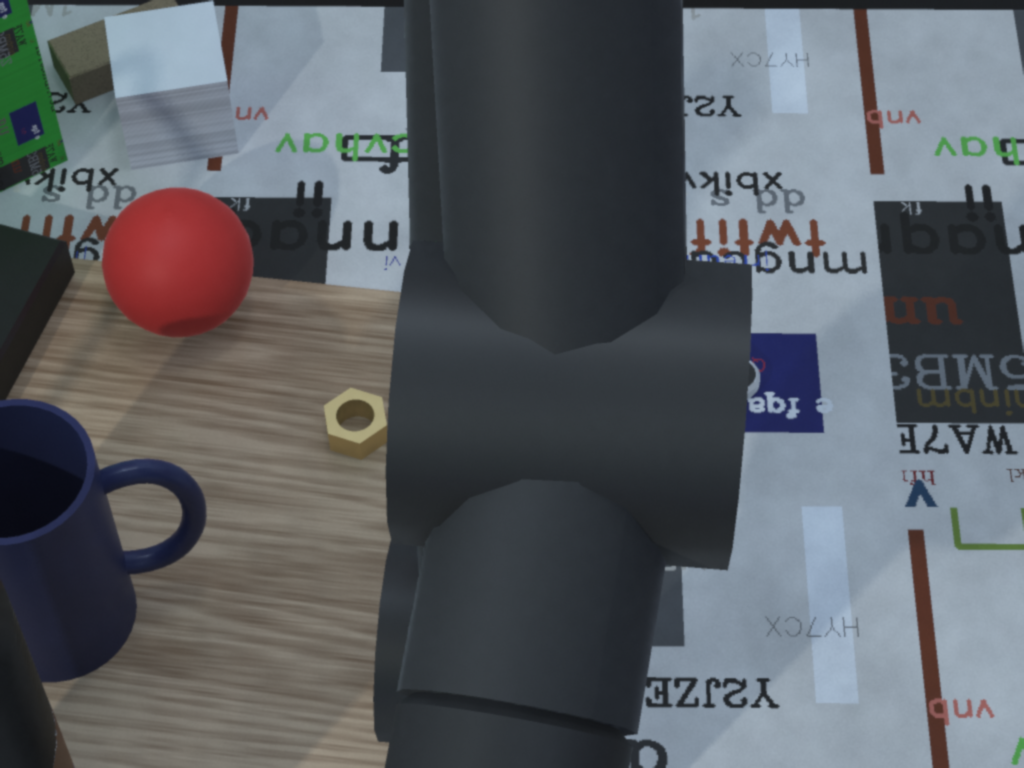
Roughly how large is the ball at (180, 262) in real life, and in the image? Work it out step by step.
True size ≈ 6.5 cm
Opposite edges: (102, 262), (252, 262)
Size in the image = 252 − 102 = 150 px
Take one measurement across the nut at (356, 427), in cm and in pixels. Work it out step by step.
True size ≈ 3.2 cm
Opposite edges: (351, 388), (361, 459)
Size in the image = √((361 − 351)² + (459 − 388)²) = 72 px
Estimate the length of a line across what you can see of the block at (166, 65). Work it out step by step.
True size ≈ 7.2 cm
Opposite edges: (158, 9), (182, 161)
Size in the image = √((182 − 158)² + (161 − 9)²) = 154 px
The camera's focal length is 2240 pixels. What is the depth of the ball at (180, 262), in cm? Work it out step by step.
Distance from the camera = focal length × true size / size in the image = 2240 × 6.5 / 150 = 97.1 cm
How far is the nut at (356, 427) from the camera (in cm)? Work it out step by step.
Distance from the camera = focal length × true size / size in the image = 2240 × 3.2 / 72 = 99.6 cm
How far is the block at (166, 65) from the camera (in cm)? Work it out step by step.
Distance from the camera = focal length × true size / size in the image = 2240 × 7.2 / 154 = 104.7 cm
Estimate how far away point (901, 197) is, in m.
1.059
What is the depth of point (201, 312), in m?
0.975
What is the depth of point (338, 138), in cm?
108.0
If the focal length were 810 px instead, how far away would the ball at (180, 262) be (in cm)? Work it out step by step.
Distance from the camera = focal length × true size / size in the image = 810 × 6.5 / 150 = 35.1 cm
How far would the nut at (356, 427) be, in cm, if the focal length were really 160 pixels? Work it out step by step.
Distance from the camera = focal length × true size / size in the image = 160 × 3.2 / 72 = 7.1 cm
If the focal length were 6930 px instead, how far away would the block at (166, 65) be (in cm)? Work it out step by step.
Distance from the camera = focal length × true size / size in the image = 6930 × 7.2 / 154 = 324.0 cm
